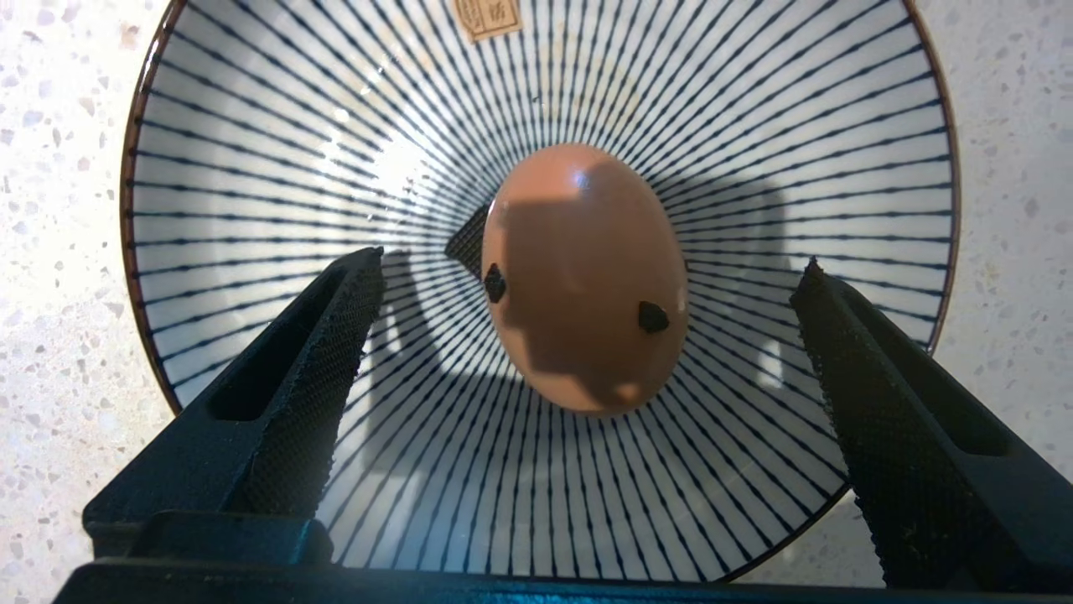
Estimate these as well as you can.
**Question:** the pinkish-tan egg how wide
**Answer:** ~0.040 metres.

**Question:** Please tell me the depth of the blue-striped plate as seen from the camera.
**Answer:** ~0.122 metres.

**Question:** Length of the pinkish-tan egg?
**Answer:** ~0.057 metres.

